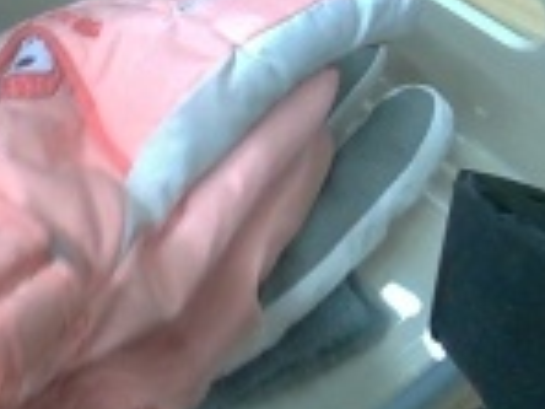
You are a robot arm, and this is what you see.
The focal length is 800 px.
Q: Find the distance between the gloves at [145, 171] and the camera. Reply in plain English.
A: About 16.5 cm.
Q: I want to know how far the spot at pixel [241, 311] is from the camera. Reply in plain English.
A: It's about 19.1 cm away.
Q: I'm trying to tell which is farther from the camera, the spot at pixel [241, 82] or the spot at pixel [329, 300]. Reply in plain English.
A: It would be the spot at pixel [329, 300].
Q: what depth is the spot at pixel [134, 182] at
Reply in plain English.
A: The camera is 16.4 cm from the spot at pixel [134, 182].
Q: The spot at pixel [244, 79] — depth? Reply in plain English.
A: It's roughly 17.9 cm from the lens.
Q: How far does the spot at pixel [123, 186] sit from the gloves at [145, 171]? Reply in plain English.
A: Approximately 0.6 cm.
